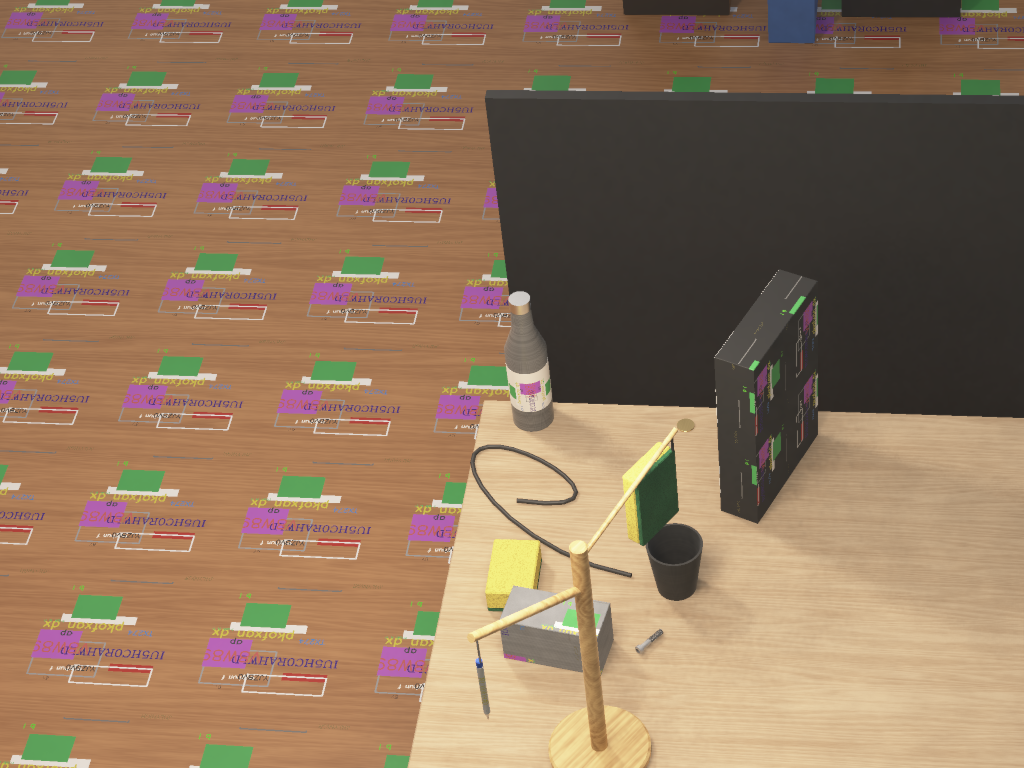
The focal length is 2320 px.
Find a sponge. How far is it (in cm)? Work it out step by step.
Location: (512, 570)
Opposite edges: (489, 571), (538, 579)
Span in pixels = sqrt((538 - 489)^2 + (579 - 571)^2) = 50 px
Real span ≈ 6.8 cm
Depth = focal length * real span / span in pixels = 2320 * 6.8 / 50 = 315.5 cm
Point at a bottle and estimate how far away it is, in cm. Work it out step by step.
Location: (527, 368)
Opposite edges: (506, 363), (547, 359)
Span in pixels = sqrt((547 - 506)^2 + (363 - 359)^2) = 41 px
Real span ≈ 5.7 cm
Depth = focal length * real span / span in pixels = 2320 * 5.7 / 41 = 322.5 cm
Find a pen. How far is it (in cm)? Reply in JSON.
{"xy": [483, 687], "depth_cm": 261.0}
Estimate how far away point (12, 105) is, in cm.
522.2
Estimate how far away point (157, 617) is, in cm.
408.1
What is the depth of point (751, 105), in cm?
331.0
